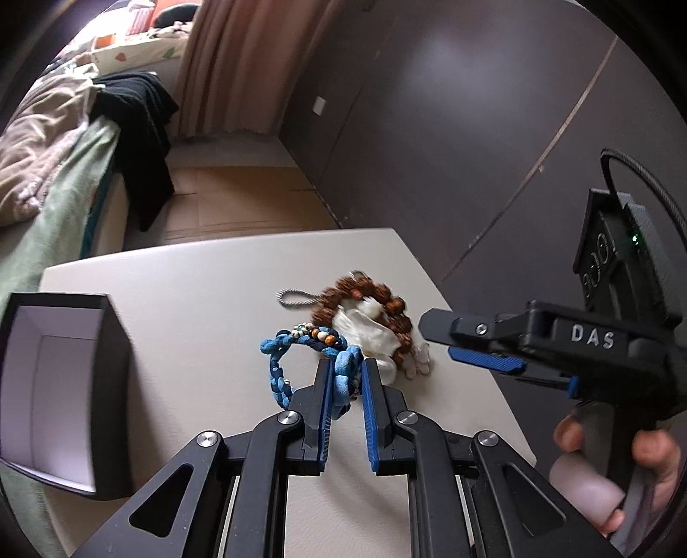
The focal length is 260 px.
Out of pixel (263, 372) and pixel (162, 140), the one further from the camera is pixel (162, 140).
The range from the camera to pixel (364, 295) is 22.3 centimetres.
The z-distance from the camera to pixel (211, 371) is 16.8 centimetres.
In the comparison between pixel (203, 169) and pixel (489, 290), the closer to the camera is pixel (489, 290).
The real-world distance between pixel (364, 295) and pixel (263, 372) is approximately 10.3 centimetres.
